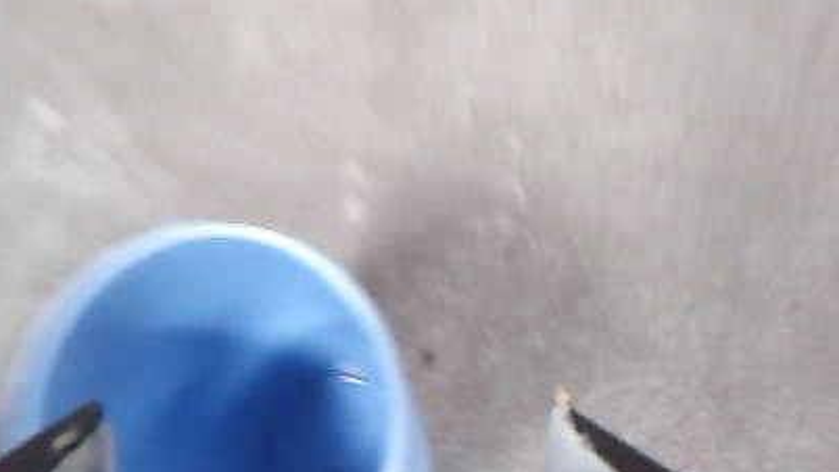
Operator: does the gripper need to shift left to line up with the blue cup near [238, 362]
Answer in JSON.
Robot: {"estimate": true}
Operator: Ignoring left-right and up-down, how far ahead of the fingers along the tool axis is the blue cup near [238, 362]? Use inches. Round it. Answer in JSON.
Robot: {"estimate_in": 4}
